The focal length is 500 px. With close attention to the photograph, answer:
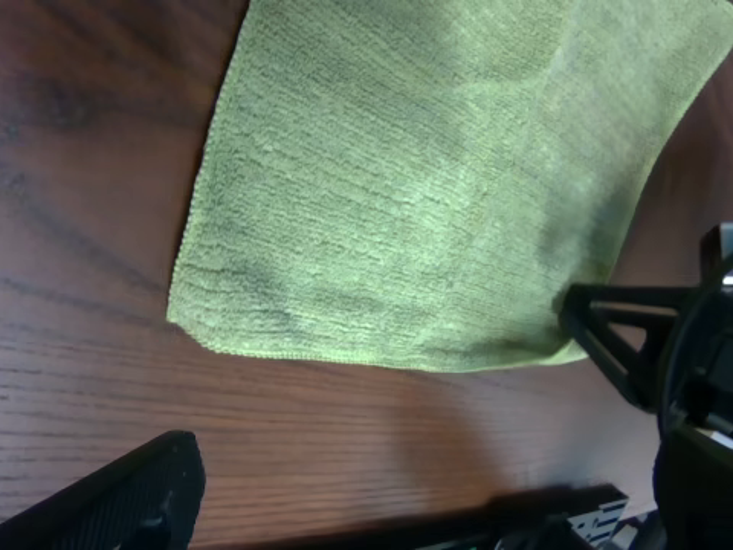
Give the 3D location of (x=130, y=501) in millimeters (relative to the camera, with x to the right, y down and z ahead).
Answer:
(-36, 35, 80)

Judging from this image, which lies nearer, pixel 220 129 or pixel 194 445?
pixel 194 445

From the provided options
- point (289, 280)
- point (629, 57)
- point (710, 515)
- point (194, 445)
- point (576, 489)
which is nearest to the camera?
point (710, 515)

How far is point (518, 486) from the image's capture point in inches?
16.80

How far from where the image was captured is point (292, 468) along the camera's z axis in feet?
0.872

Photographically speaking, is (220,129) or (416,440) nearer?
(220,129)

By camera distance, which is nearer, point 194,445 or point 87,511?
point 87,511

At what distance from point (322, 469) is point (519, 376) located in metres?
0.166

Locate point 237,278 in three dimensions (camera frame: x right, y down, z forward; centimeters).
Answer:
(-5.1, 0.2, 20.6)

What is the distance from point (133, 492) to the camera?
0.080 metres

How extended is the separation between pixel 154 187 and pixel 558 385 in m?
0.348

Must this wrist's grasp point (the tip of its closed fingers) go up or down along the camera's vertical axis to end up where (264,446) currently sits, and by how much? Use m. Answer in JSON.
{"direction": "down", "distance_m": 0.051}

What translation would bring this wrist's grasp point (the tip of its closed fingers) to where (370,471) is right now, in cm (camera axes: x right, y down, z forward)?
(-0.6, 8.6, 20.8)

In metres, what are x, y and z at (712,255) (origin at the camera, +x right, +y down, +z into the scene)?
(0.212, -0.012, 0.281)

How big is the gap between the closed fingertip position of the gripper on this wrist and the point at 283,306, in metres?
0.137

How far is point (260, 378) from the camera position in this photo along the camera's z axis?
0.235 meters

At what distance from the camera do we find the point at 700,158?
41.4cm

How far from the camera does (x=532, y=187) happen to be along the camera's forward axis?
0.291 metres

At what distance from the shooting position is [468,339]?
1.014 feet

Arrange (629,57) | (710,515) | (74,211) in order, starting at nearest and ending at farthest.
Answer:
(710,515) < (74,211) < (629,57)

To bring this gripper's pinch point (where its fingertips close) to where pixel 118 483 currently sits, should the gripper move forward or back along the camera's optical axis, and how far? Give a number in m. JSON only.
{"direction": "back", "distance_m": 0.017}

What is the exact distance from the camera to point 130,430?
210 mm

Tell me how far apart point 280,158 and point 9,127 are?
0.276 ft

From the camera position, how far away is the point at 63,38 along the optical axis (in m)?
0.155

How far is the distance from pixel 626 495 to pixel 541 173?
18.88 inches

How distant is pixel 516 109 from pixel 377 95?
3.52 inches
